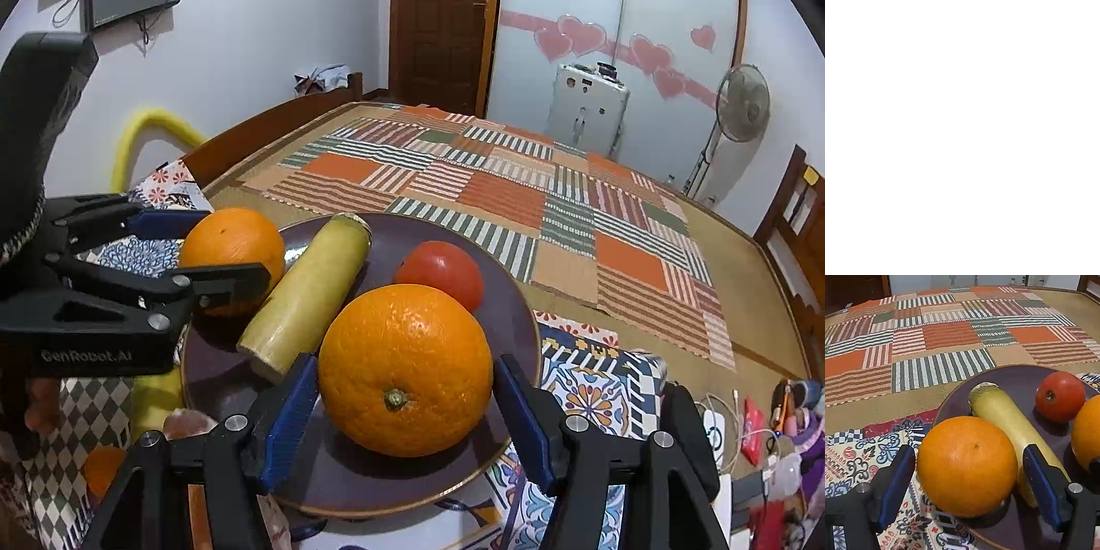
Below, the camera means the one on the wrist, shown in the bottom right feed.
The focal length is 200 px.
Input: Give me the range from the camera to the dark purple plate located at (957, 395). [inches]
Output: I'd say 7.6 inches.
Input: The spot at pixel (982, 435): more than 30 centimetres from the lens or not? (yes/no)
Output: no
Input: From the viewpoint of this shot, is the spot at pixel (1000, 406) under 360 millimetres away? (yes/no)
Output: yes
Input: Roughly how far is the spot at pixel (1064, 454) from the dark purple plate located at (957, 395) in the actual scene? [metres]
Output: Close to 0.117 metres.
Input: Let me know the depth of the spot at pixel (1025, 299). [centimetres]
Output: Around 90.9 centimetres.
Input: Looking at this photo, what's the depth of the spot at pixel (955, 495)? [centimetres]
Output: It's about 9.9 centimetres away.
